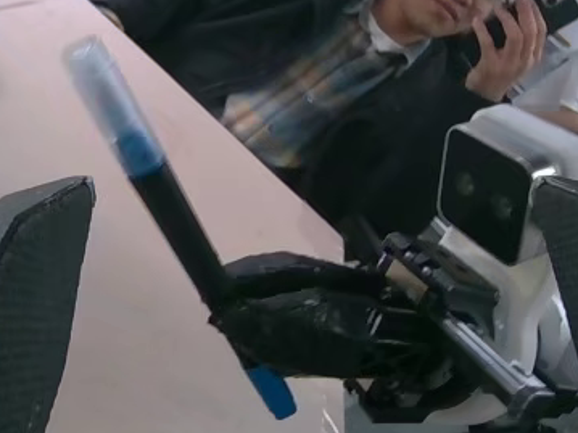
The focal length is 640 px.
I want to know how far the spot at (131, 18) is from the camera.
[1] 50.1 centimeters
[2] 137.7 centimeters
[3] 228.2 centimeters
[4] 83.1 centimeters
[4]
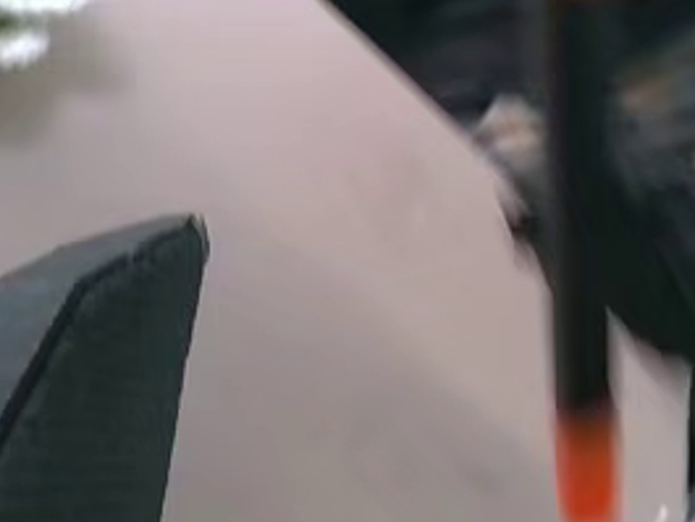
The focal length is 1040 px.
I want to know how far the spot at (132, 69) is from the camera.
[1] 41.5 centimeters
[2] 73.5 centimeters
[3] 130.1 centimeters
[1]
